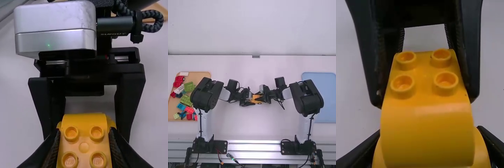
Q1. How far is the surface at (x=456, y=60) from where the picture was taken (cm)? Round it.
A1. 7 centimetres

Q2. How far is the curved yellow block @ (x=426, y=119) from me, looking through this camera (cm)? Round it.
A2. 5 centimetres

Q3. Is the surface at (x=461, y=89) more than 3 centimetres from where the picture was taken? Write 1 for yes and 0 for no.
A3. 1

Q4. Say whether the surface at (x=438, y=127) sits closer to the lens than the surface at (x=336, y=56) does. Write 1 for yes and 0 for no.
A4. 1

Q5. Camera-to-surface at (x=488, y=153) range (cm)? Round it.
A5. 7 centimetres

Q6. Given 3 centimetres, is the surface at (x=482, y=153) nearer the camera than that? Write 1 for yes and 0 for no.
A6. 0

